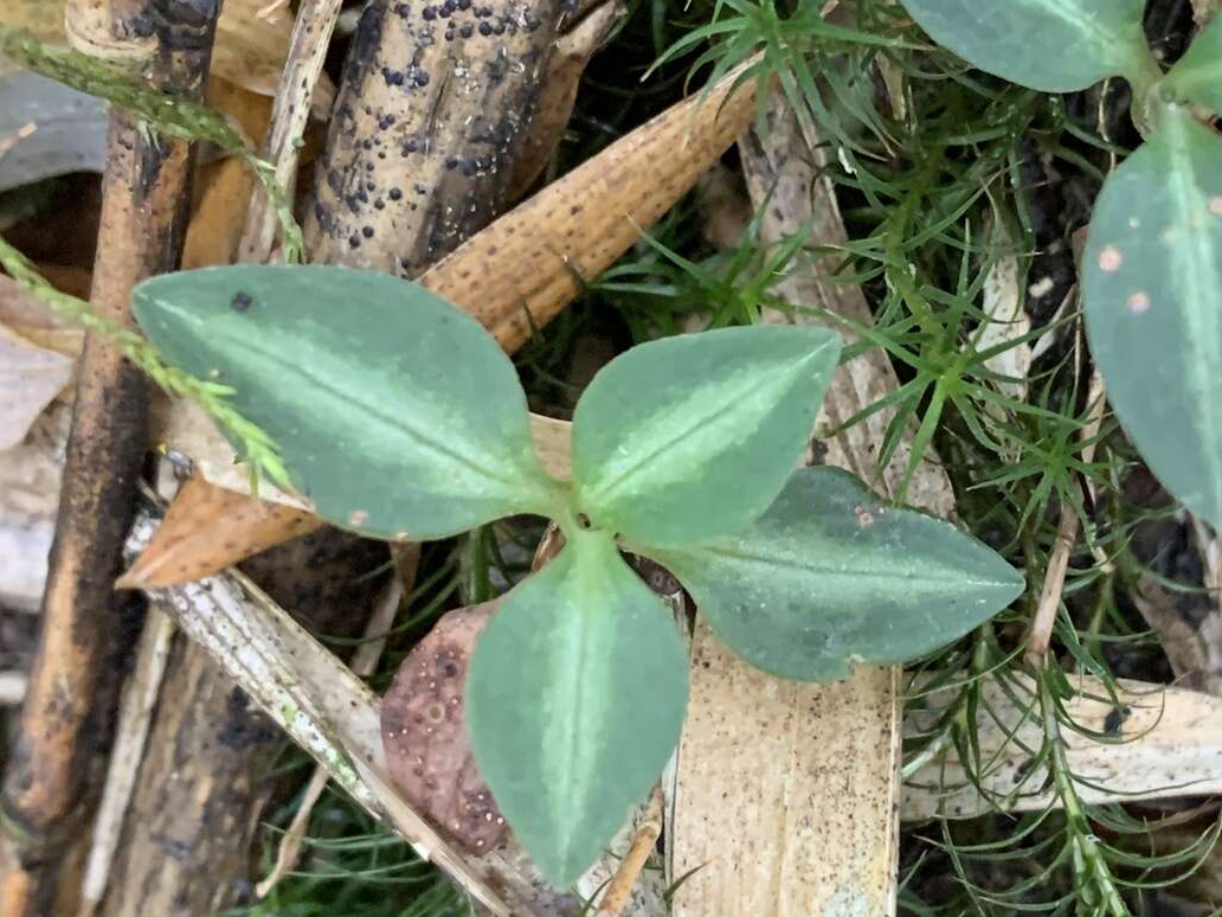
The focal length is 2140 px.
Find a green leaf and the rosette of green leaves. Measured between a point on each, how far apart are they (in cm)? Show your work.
Green leaf: at (1198, 312), depth ~ 15.0 cm
Rosette of green leaves: at (629, 485), depth ~ 15.9 cm
Gap across the image ~ 4.3 cm
Depth gap = 15.9 - 15.0 = 0.9 cm
Total distance = sqrt(gap across the image**2 + depth gap**2) = sqrt(4.3**2 + 0.9**2) = 4.4 cm
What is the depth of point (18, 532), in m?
0.206
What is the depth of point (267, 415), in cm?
15.7
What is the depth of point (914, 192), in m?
0.183
